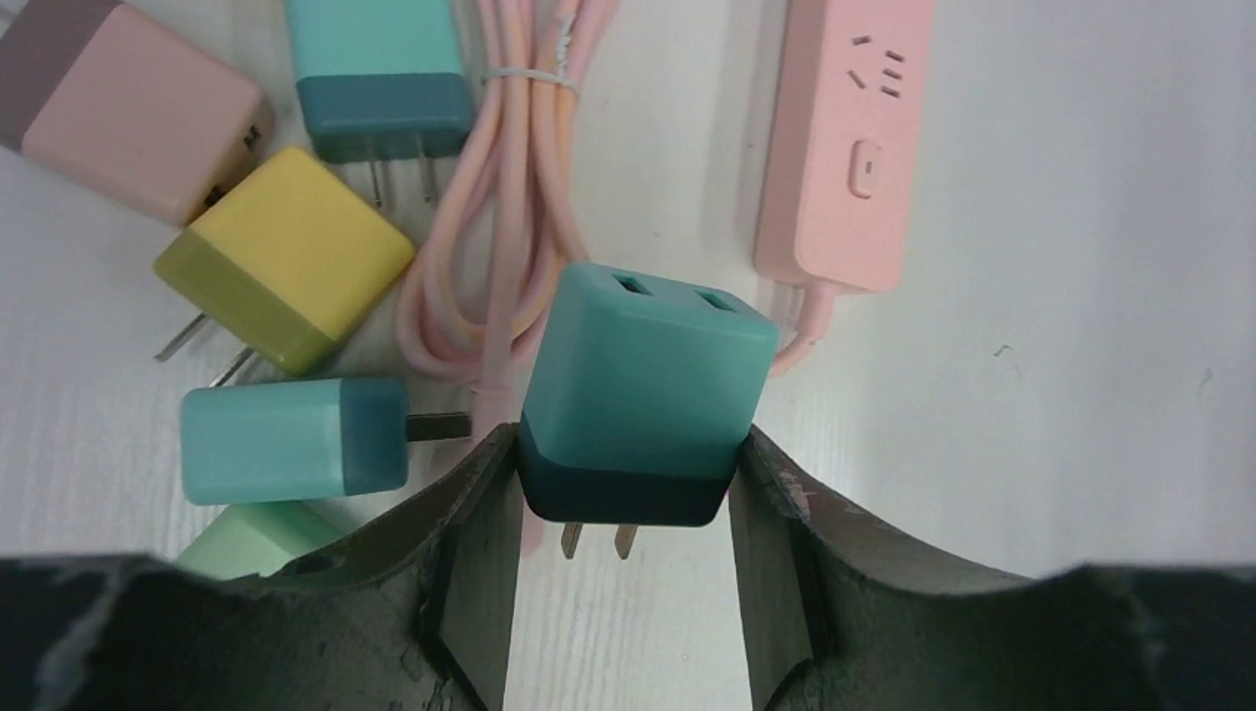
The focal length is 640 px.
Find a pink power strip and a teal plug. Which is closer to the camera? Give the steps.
Pink power strip: at (830, 237), depth: about 20.4 cm
Teal plug: at (656, 354), depth: about 10.9 cm
Comparison: 10.9 < 20.4
Closer: teal plug
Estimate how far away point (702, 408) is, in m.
0.116
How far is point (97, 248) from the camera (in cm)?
16.0
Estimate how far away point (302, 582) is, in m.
0.065
